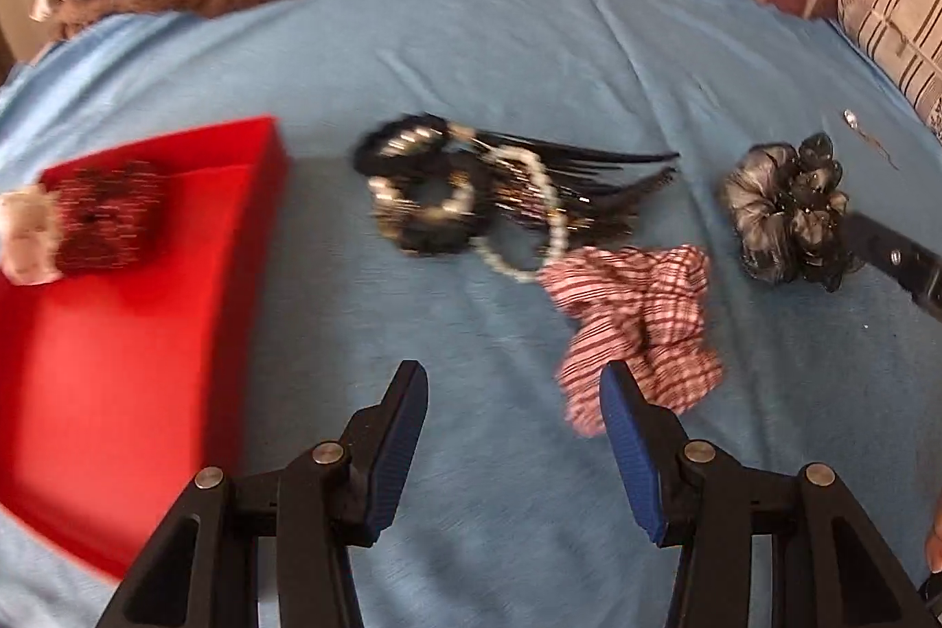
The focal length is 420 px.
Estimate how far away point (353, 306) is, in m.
0.18
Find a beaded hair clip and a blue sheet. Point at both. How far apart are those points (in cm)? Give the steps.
Beaded hair clip: pixel (546, 186), depth ≈ 17.4 cm
Blue sheet: pixel (516, 576), depth ≈ 12.5 cm
Offset across the image ≈ 15.0 cm
Depth offset = 17.4 − 12.5 = 4.9 cm
Distance = √(offset across the image² + depth offset²) = √(15.0² + 4.9²) = 15.8 cm
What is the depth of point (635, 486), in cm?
7.6
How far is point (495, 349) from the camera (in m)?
0.18
